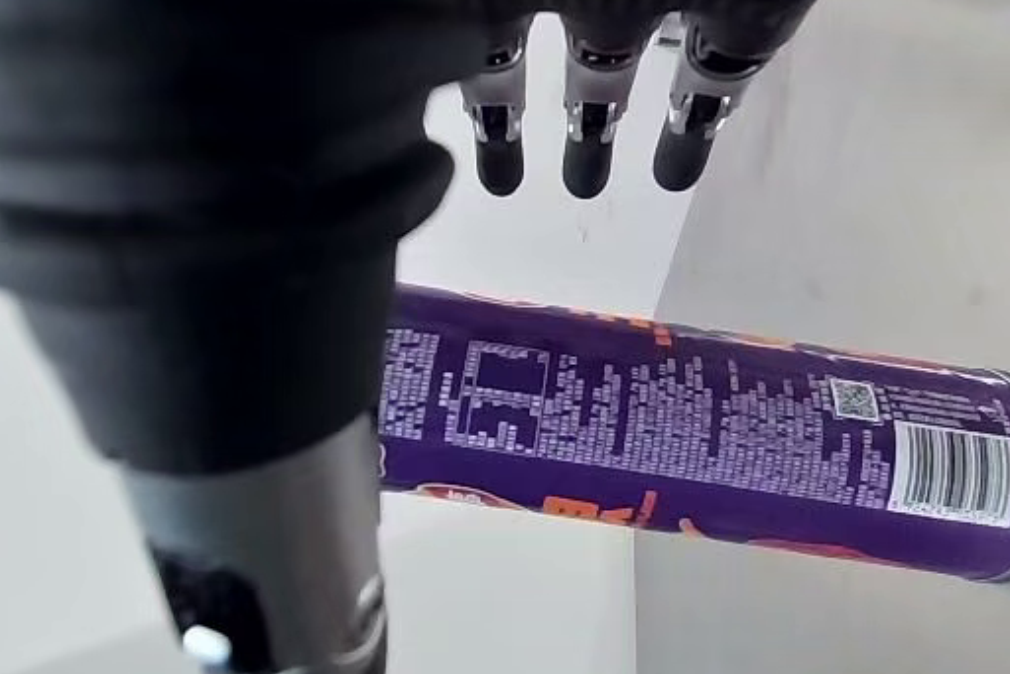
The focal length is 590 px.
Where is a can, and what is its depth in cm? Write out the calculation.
Pixel: (548, 410)
Edges: (707, 537), (736, 334)
Size in the image = √((736 − 707)² + (537 − 334)²) = 205 px
Physical size ≈ 6.1 cm
Depth = focal length × physical size ÷ size in the image = 590 × 6.1 ÷ 205 = 17.6 cm
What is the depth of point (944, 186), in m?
0.251
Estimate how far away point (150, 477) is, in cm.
6.1
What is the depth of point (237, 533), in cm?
6.3
